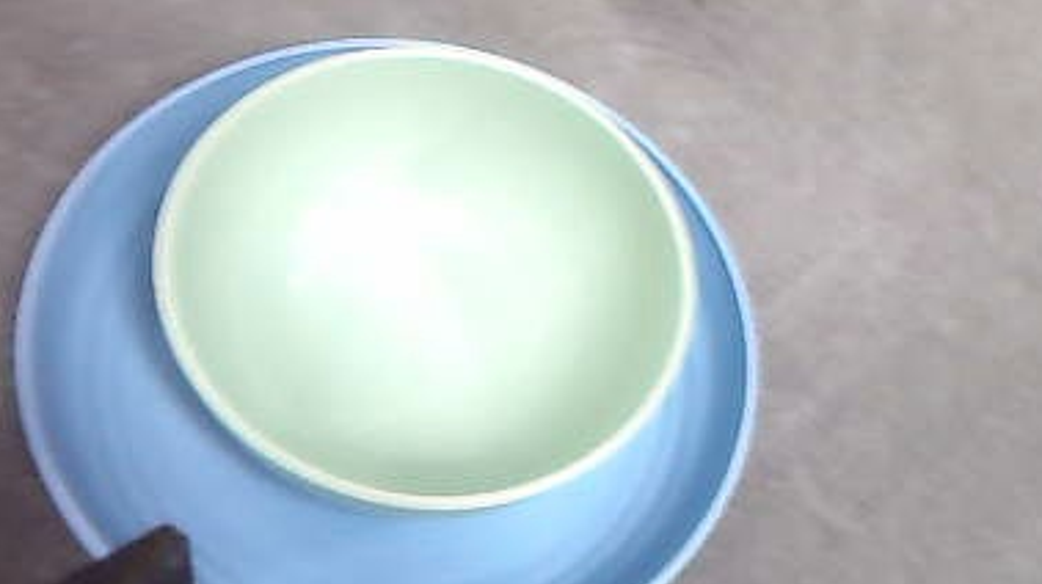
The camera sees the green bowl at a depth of 15.1 inches.
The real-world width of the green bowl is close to 5.7 inches.
